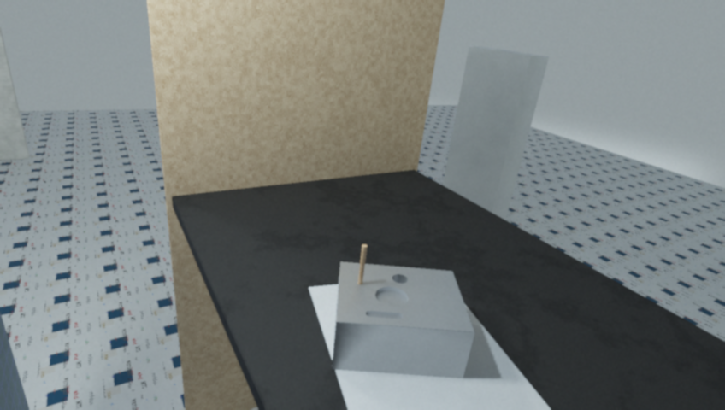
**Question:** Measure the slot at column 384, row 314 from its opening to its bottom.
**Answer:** 0.3 cm

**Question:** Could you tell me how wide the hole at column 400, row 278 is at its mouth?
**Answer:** 2.1 cm

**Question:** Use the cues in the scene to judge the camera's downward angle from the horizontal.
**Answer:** 24 degrees

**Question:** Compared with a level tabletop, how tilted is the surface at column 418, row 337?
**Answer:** 90 degrees

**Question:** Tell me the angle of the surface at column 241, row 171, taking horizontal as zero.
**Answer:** 90 degrees

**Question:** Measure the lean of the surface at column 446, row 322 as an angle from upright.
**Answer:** 90 degrees

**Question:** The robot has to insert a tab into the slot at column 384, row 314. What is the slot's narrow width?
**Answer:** 1.1 cm

